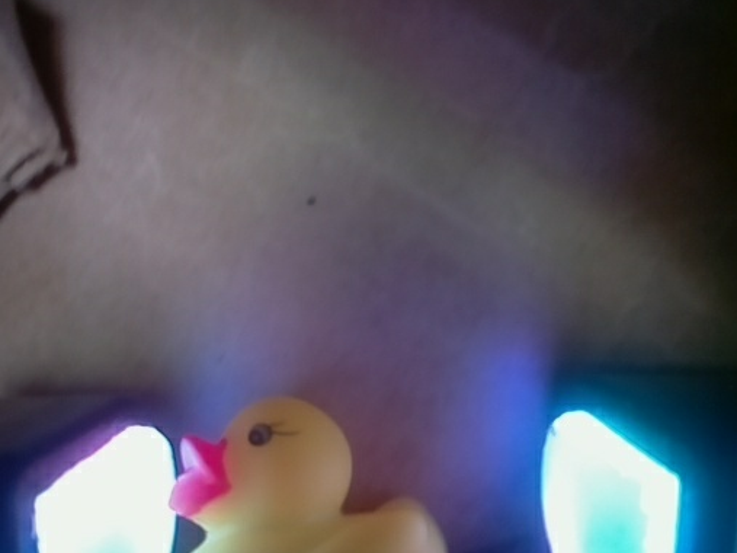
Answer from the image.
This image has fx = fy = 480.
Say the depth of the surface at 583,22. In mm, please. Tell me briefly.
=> From where the picture was taken, the surface at 583,22 is about 73 mm away.
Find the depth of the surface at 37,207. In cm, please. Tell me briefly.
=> Seen from the camera, the surface at 37,207 lies at a depth of 6.9 cm.
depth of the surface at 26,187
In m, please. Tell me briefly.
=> From the viewpoint of this photo, the surface at 26,187 is 0.069 m away.
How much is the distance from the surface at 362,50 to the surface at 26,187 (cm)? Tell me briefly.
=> The estimated distance from the surface at 26,187 to the surface at 362,50 is 5.6 cm.
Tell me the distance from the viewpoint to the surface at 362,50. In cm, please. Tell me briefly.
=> The depth of the surface at 362,50 is 7.0 cm.
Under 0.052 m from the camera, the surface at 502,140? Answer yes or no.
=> no
